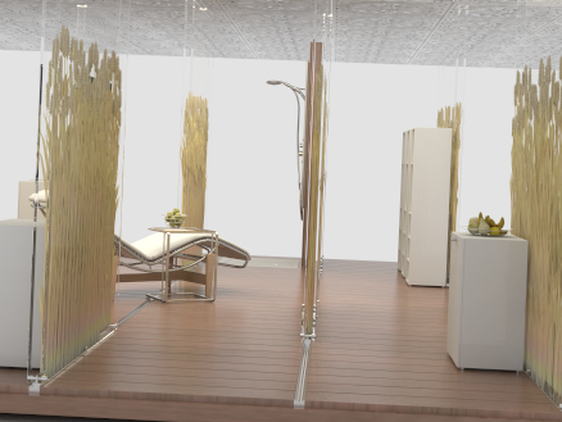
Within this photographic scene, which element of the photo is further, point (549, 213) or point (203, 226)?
point (203, 226)

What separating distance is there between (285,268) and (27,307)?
20.3 ft

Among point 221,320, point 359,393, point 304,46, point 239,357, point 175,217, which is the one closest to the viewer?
point 359,393

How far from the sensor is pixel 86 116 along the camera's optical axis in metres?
6.03

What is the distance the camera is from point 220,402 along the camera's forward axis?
5.36 m

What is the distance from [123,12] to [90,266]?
1.64 metres

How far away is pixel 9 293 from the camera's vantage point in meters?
5.76

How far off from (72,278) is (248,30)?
923 centimetres

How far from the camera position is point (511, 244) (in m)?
6.24

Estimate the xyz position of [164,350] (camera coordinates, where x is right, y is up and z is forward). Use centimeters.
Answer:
(-66, -80, 653)

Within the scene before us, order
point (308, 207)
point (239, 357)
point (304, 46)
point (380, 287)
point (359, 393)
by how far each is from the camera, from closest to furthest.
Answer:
point (359, 393), point (239, 357), point (308, 207), point (380, 287), point (304, 46)

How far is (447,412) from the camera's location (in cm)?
531

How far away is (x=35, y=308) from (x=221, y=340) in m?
1.76

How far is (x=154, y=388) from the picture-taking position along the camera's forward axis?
5480 millimetres

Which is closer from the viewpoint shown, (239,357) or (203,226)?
(239,357)

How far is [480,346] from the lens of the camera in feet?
20.6

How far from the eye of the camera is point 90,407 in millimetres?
5334

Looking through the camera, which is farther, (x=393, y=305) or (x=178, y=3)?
(x=178, y=3)

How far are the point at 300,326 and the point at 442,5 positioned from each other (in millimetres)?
5265

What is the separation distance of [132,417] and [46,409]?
406mm

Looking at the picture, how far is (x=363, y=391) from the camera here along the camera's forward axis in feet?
18.4

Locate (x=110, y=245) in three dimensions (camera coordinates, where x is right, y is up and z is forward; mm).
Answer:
(-1027, -208, 6882)

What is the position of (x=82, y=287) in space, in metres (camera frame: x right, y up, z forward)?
(-1.07, -0.41, 6.15)
